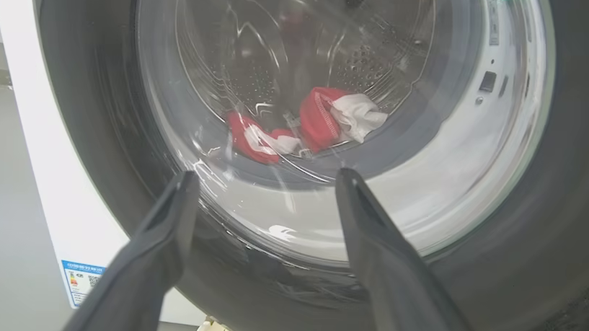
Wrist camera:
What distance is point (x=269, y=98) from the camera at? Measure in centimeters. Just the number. 44.9
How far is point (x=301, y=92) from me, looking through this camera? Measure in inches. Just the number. 17.8
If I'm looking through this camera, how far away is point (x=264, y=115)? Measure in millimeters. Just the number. 454
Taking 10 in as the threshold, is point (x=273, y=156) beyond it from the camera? yes
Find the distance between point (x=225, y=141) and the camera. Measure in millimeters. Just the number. 424
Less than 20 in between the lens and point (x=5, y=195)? no
